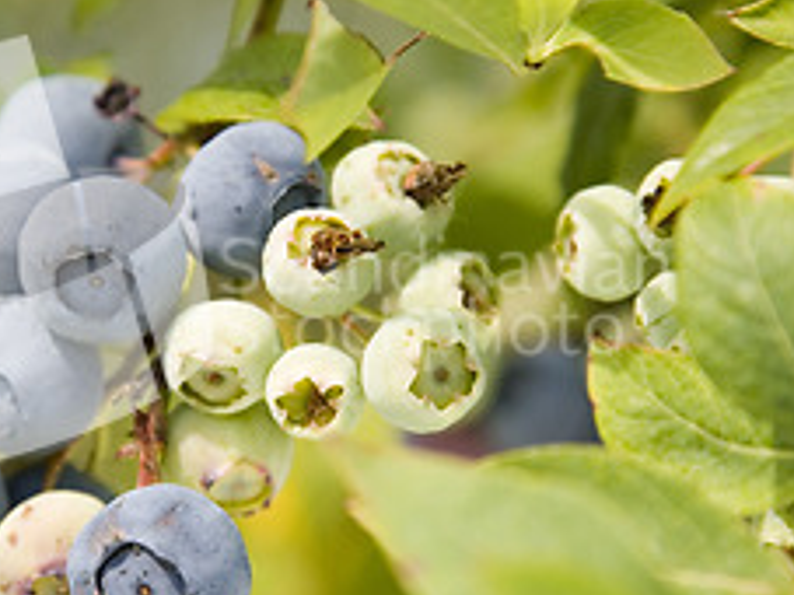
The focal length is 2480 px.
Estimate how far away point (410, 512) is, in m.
0.164
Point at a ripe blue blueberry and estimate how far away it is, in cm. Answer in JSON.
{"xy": [159, 579], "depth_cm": 20.1}
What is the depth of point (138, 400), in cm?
21.8
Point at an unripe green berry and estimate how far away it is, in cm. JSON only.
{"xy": [40, 554], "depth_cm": 21.6}
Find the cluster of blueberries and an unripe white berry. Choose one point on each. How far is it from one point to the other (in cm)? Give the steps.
Cluster of blueberries: at (183, 393), depth ≈ 21.2 cm
Unripe white berry: at (397, 194), depth ≈ 21.0 cm
Offset across the image ≈ 2.5 cm
Depth offset = 21.2 - 21.0 = 0.2 cm
Straight-line distance = sqrt(offset across the image^2 + depth offset^2) = sqrt(2.5^2 + 0.2^2) = 2.5 cm
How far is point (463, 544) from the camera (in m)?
0.163
